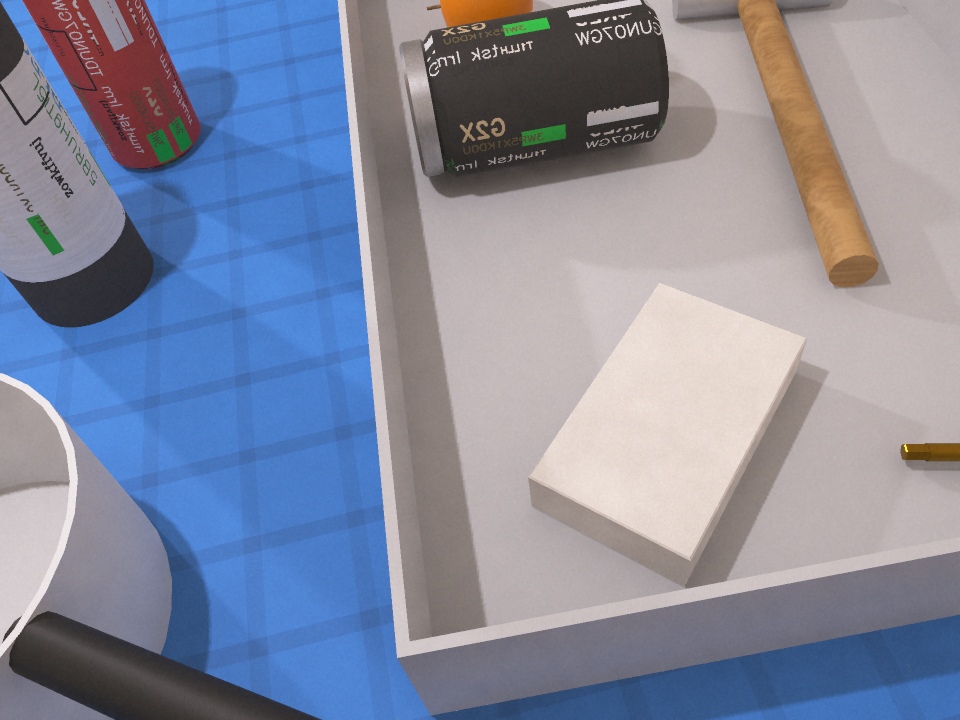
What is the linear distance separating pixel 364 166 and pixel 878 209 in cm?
29.6

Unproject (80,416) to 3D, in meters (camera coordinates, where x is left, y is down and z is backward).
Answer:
(0.218, 0.031, -0.451)

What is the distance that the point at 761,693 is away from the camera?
12.98 inches

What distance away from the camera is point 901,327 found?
42.6cm

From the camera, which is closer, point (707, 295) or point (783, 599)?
point (783, 599)

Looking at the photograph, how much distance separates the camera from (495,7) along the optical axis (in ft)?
1.849

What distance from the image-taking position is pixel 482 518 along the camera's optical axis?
385mm

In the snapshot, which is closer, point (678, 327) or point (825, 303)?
point (678, 327)

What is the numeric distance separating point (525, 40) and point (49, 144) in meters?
0.259

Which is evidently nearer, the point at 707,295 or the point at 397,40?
the point at 707,295

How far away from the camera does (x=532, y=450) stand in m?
0.405

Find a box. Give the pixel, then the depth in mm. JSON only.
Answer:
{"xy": [667, 430], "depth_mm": 370}

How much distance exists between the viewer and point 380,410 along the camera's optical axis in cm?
34.0

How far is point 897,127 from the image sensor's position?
518 millimetres

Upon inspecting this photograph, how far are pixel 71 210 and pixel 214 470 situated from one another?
16.0 cm

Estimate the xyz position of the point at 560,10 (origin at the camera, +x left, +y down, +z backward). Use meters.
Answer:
(-0.047, -0.204, -0.481)

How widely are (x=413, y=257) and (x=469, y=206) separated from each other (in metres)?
0.053

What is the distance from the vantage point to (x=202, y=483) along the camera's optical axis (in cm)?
41.6
